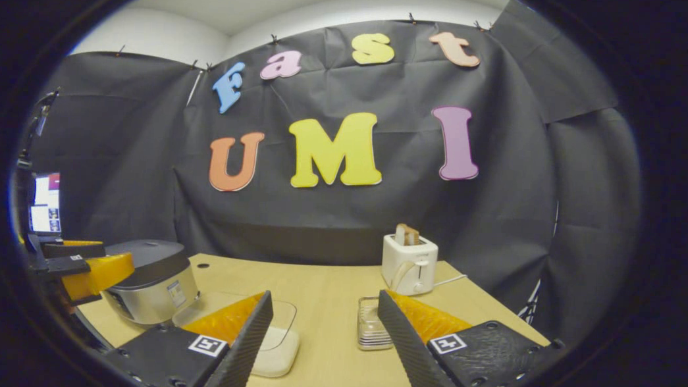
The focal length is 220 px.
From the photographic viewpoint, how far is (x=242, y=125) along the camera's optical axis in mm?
855

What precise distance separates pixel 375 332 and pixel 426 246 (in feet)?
0.990

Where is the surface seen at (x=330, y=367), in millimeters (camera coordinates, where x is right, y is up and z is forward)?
(-12, -335, 257)

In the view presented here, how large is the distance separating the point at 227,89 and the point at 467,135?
1.083m

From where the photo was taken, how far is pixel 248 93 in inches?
33.98

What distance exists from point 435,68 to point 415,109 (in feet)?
0.903

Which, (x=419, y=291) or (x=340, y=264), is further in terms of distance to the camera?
(x=340, y=264)

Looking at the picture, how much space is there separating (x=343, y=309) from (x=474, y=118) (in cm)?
86.8

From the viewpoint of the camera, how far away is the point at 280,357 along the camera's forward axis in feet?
0.816

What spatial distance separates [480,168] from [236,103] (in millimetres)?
1089

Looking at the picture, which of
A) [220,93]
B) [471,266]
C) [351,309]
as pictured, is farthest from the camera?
[220,93]

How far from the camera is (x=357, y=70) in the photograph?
0.809 m

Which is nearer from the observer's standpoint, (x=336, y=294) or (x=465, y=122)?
(x=336, y=294)

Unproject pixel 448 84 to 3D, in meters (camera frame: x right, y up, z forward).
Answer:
(0.440, 0.518, 0.720)

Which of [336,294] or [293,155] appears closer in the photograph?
[336,294]

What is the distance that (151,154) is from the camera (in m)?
0.769

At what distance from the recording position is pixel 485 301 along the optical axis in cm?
43.4

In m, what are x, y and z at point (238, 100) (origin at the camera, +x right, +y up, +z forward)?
(-0.480, 0.521, 0.862)

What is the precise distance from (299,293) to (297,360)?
0.303 meters

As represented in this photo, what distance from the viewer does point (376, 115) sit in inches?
31.04

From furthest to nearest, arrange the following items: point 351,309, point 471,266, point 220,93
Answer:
point 220,93 > point 471,266 > point 351,309

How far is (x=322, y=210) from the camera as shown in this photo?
31.49 inches

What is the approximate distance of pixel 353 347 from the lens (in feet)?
1.049
